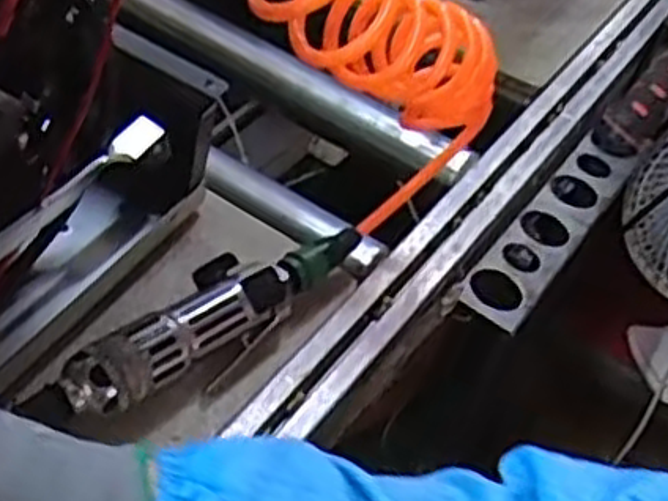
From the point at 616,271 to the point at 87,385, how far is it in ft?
2.496

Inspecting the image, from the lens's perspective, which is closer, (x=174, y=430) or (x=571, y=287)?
(x=174, y=430)

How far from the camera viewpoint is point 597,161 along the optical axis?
849 mm

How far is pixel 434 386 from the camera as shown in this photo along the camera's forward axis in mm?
1307

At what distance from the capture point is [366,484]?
1.176 ft

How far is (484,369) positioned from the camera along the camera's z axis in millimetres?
1269

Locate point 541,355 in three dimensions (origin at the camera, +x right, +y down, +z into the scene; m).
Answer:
(0.249, 0.129, 1.227)

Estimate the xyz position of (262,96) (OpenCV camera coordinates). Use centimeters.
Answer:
(-6.1, -12.8, 83.3)

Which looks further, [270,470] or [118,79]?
[118,79]

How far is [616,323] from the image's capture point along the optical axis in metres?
1.178

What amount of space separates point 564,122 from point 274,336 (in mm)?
358

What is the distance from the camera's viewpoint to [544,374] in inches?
48.96

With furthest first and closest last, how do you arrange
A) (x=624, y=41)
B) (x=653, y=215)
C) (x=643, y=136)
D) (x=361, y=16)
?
(x=653, y=215), (x=624, y=41), (x=643, y=136), (x=361, y=16)

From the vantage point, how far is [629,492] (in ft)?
1.166

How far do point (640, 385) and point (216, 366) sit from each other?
0.762 m

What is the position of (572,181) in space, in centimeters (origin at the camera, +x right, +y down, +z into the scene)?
(19.3, -5.5, 84.3)

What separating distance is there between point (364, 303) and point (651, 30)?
0.462 metres

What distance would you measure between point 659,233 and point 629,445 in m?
0.289

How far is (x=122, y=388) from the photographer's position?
520mm

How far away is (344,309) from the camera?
2.082 feet

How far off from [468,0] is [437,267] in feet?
1.161

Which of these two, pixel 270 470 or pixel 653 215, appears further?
pixel 653 215

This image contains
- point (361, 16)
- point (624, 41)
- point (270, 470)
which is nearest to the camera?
point (270, 470)
